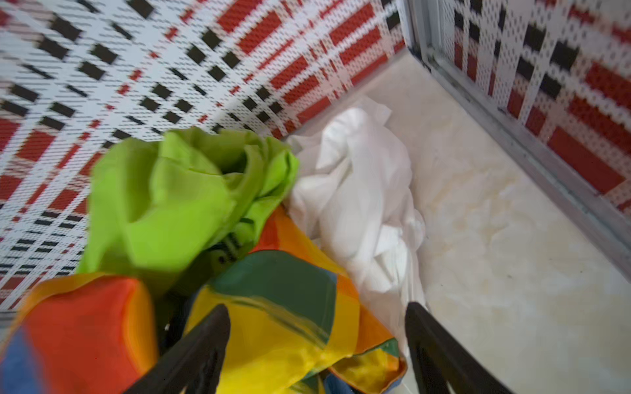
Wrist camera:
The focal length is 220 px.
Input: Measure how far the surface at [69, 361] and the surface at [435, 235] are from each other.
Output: Approximately 0.294 meters.
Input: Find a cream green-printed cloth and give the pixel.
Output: I don't see the cream green-printed cloth anywhere in the frame.
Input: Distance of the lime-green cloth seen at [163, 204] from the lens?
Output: Approximately 0.157 meters.
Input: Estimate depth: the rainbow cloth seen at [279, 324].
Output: Approximately 0.142 meters.
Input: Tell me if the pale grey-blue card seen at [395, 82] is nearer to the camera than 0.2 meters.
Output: I can't see the pale grey-blue card here.
